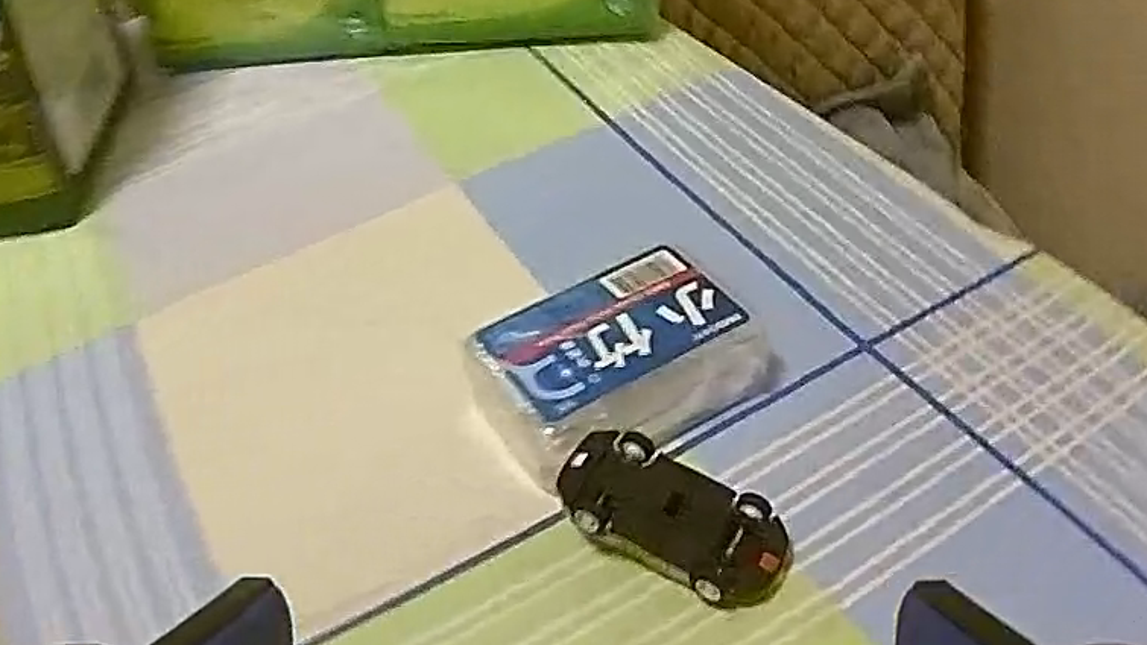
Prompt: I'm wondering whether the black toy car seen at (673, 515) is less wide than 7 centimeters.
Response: yes

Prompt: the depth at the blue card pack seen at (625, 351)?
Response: 34.5 centimeters

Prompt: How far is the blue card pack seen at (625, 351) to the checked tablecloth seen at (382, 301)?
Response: 11.6 centimeters

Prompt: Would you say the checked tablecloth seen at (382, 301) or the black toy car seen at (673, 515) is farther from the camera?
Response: the checked tablecloth

